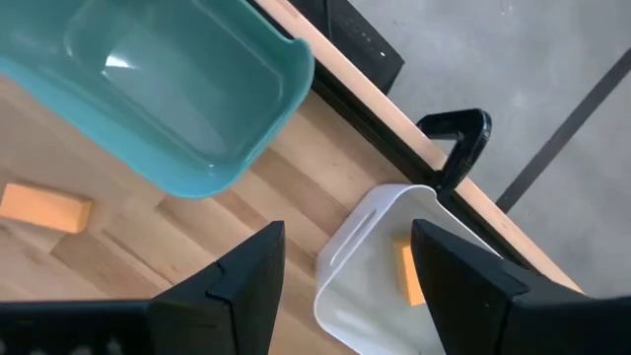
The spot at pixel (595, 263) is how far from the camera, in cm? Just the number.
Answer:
142.3
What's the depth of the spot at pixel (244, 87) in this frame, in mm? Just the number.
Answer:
296
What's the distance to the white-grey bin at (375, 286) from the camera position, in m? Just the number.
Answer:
0.346
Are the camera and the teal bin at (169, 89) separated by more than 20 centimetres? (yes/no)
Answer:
Yes.
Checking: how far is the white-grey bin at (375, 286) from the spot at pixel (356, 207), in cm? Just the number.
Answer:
9.3
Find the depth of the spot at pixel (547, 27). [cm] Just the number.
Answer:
127.4
